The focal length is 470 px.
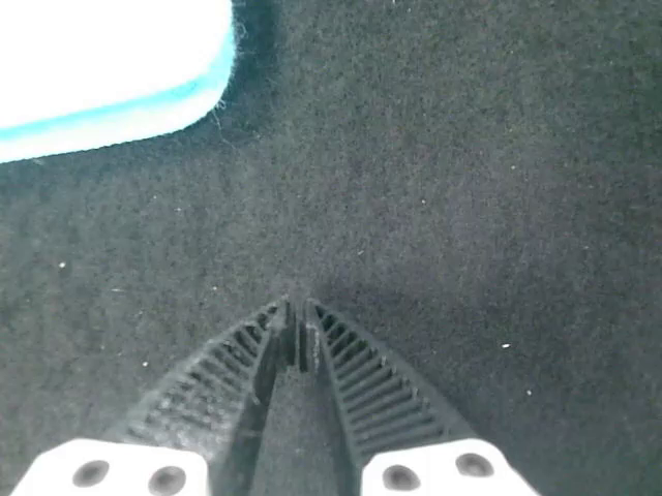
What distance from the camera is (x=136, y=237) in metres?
0.155

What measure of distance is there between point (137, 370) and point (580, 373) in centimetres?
14.0

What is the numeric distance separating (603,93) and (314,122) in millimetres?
92

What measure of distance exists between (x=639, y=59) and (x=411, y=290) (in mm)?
104

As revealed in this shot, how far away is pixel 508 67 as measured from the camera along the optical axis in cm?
15.1

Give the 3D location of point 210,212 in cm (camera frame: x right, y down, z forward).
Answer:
(-4.2, -1.2, 15.4)

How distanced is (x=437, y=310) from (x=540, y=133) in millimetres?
65

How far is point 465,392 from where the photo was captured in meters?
0.144

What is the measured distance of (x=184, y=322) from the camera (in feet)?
0.501

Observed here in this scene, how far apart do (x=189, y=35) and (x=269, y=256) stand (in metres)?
0.074

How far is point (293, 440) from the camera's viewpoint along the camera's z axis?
0.149 meters

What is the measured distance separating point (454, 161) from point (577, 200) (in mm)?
40

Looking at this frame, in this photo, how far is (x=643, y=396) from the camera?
141 mm

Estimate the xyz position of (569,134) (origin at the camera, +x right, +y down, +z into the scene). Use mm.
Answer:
(73, -36, 148)

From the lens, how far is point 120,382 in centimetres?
15.3

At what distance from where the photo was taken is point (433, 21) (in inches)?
6.06

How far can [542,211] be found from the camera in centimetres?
14.6

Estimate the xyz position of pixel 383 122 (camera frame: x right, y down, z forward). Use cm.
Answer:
(1.5, -4.1, 15.2)
